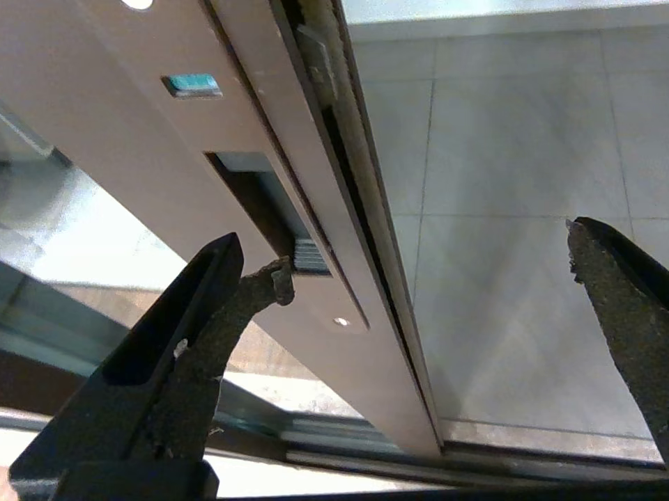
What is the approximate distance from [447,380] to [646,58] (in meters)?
1.27

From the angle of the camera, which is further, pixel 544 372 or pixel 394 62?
pixel 394 62

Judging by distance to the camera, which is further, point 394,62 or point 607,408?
point 394,62

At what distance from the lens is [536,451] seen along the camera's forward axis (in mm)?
1006

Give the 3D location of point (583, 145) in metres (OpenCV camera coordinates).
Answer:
(0.778, -0.329, 1.330)

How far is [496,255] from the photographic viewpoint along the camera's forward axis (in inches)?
49.46

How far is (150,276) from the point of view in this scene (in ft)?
4.88

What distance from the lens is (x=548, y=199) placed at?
4.221 ft

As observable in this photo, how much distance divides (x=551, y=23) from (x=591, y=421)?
1359mm

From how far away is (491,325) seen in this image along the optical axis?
1.18 m

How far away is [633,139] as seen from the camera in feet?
4.25

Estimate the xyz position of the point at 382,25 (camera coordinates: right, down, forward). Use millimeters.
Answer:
(189, -884, 1733)

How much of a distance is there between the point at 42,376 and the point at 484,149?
4.300 ft

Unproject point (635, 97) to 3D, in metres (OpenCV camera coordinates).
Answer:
(0.971, -0.496, 1.354)

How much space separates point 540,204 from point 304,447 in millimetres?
950

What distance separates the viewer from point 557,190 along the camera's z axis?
50.83 inches

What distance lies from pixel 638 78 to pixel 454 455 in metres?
1.33

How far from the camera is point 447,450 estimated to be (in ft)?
3.40

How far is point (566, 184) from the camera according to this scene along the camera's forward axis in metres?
1.29

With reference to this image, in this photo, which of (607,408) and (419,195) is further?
(419,195)

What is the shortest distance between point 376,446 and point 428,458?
126 millimetres
